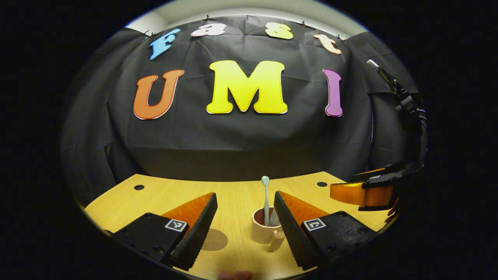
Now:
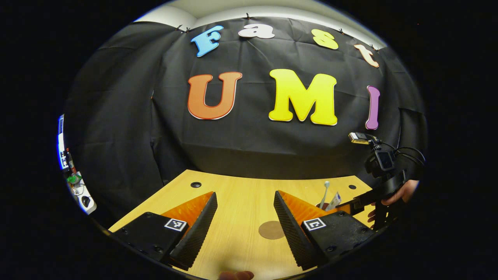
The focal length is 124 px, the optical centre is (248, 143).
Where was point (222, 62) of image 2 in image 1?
[169, 62]
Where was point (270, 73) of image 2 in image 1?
[210, 66]
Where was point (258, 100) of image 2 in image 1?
[197, 95]
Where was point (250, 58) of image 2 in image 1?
[195, 55]
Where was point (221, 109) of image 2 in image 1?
[161, 107]
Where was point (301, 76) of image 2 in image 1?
[243, 65]
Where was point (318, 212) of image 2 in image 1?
on the gripper
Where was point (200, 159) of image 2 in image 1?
[146, 161]
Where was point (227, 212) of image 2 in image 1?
hidden
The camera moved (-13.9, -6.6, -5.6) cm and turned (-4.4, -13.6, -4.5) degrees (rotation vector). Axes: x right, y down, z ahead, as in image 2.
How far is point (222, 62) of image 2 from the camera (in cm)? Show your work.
In image 1: (169, 62)
Lens distortion: too large to triangulate
Depth: about 49.5 cm
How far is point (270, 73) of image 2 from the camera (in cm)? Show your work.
In image 1: (210, 66)
Lens distortion: too large to triangulate
Depth: about 48.7 cm
